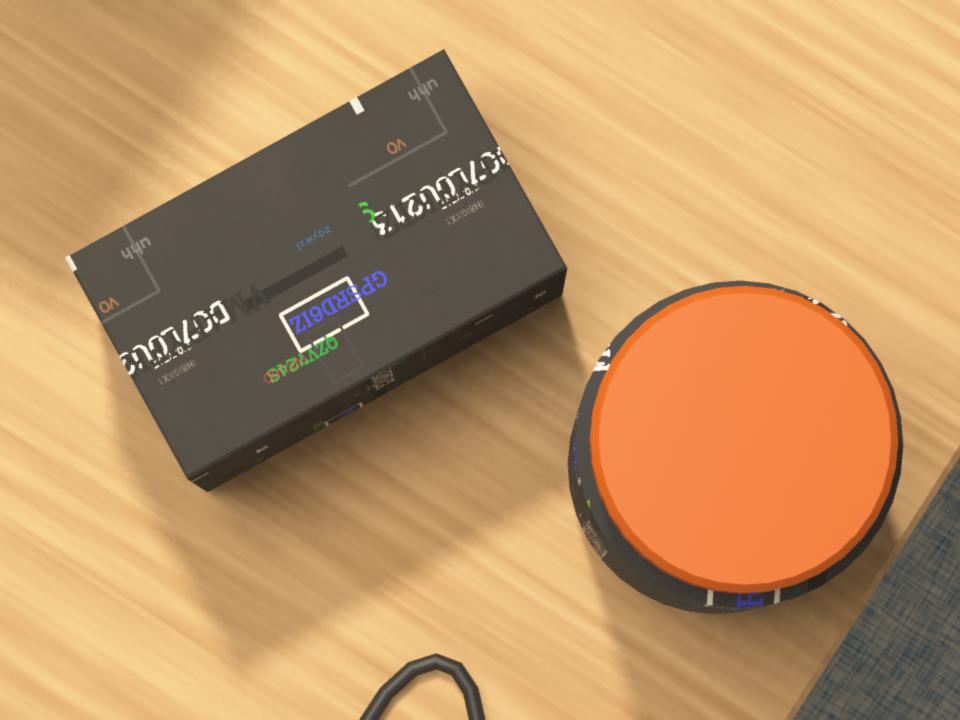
distance from camera to the jar at (734, 448)? Use centimetres. Tell me briefly.

The depth is 92.1 cm.

What distance separates the box at (320, 272) from the camera? Use centimetres. Tell me briefly.

I'd say 97.9 cm.

Between the jar at (734, 448) and the box at (320, 272), what's the distance? Use centimetres. Tell me briefly.

They're about 12.9 cm apart.

Give me the depth of pixel (829, 319). Use centimetres. Tell me briefly.

Around 92.4 cm.

What depth does the camera see pixel (159, 484) at? Use centimetres. Tell me briefly.

Roughly 104.7 cm.

What's the distance to pixel (307, 75) from the camera position? Use centimetres. Tell me briefly.

105.7 cm, roughly.

Report the depth value at pixel (957, 37). Use centimetres. Tell me briefly.

About 105.7 cm from the camera.

Estimate how far from the lens pixel (577, 386) is. Use centimetres. Tell me briefly.

104.9 cm from the camera.

